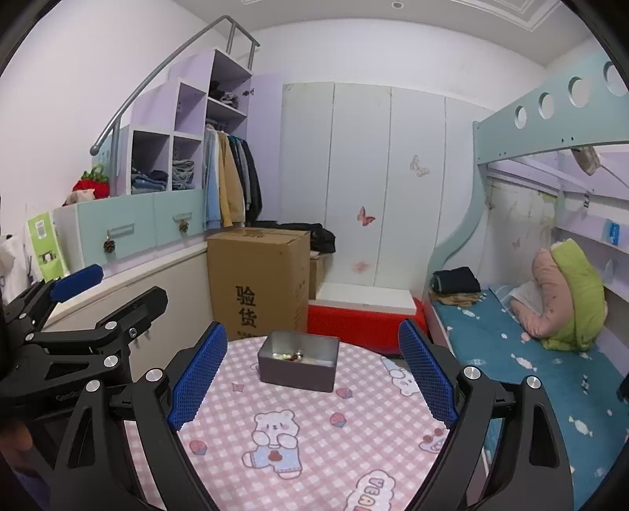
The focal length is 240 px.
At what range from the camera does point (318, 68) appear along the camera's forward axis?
1.387 meters

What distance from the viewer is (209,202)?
120.7 cm

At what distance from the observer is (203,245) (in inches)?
47.34

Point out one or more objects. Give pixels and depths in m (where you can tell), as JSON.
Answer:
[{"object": "round table", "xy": [315, 432], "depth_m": 0.320}, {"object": "bunk bed", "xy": [550, 353]}, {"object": "grey metal tin", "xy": [298, 366], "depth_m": 0.401}, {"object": "tall cardboard box", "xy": [259, 282], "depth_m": 1.106}]

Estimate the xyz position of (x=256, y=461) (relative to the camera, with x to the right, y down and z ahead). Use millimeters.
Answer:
(-77, 289, 257)

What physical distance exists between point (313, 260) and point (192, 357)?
53.96 inches

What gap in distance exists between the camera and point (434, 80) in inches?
48.05

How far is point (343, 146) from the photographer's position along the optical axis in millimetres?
1531

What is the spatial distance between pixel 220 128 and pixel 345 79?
975 millimetres

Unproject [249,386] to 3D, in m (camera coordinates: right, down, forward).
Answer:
(-0.116, 0.240, 0.414)

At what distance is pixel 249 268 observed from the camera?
109.6 centimetres

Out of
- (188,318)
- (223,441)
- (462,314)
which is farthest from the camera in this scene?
(462,314)

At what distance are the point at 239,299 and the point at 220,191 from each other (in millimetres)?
592

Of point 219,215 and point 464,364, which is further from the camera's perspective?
point 219,215

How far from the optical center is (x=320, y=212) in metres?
1.700

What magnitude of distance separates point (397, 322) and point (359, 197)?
0.867m

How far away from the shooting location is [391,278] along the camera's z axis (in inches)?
67.26

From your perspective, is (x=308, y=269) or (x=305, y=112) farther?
(x=305, y=112)
